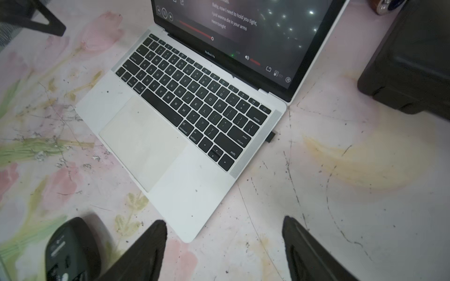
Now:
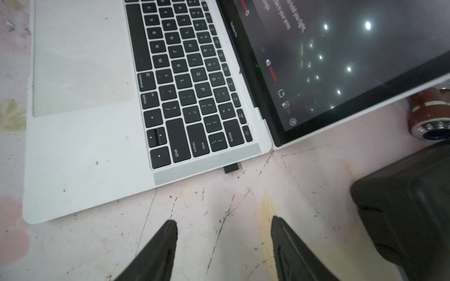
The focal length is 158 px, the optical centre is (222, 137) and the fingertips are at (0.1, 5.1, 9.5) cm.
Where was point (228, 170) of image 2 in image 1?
[269, 140]
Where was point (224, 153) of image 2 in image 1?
[260, 132]
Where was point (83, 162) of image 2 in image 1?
[189, 195]
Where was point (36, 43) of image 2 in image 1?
[119, 155]
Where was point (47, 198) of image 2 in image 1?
[187, 225]
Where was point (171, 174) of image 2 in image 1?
[239, 166]
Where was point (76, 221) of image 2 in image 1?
[208, 228]
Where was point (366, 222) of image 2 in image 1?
[383, 100]
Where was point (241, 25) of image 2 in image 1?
[213, 48]
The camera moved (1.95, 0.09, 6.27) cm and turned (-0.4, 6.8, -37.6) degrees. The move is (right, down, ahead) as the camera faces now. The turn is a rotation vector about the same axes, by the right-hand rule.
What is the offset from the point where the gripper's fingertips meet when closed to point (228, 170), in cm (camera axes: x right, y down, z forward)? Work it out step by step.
Same point in image 1: (269, 140)
Lens distortion: small
With the camera's turn undone = (269, 140) rotated by (0.4, -6.8, 37.6) degrees = (240, 160)
Parallax in x = 240 - 228 = 12 px
Pixels from centre = 240 - 222 = 18 px
Depth = (focal length * move right - pixels from centre * move ahead) / parallax = (158 * 1.95 - 18 * 6.27) / 12 = (308.1 - 112.86) / 12 = 195.24 / 12 = 16.3 cm
Right of the camera ~ 0.5 cm
Down from the camera ~ 3.2 cm
Offset = (right, down, depth) - fingertips = (0.5, 3.2, 16.3) - (0.1, 5.1, 9.5) = (0.4, -1.9, 6.8) cm
Would the fingertips close on that exact spot? no
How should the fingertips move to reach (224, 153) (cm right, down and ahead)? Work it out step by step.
Same point in image 1: (260, 132)
Lens distortion: small
With the camera's turn undone = (260, 132) rotated by (0.4, -6.8, 37.6) degrees = (238, 149)
Parallax in x = 238 - 224 = 14 px
Pixels from centre = 238 - 222 = 16 px
Depth = (focal length * move right - pixels from centre * move ahead) / parallax = (158 * 1.95 - 16 * 6.27) / 14 = (308.1 - 100.32) / 14 = 207.78 / 14 = 14.8 cm
Right of the camera = (x - centre x) * depth / focal length = (224 - 222) * 14.8 / 158 = 0.2 cm
Down from the camera = (y - centre y) * depth / focal length = (153 - 137) * 14.8 / 158 = 1.5 cm
Offset = (right, down, depth) - fingertips = (0.2, 1.5, 14.8) - (0.1, 5.1, 9.5) = (0.1, -3.6, 5.3) cm
Would the fingertips close on that exact spot? no
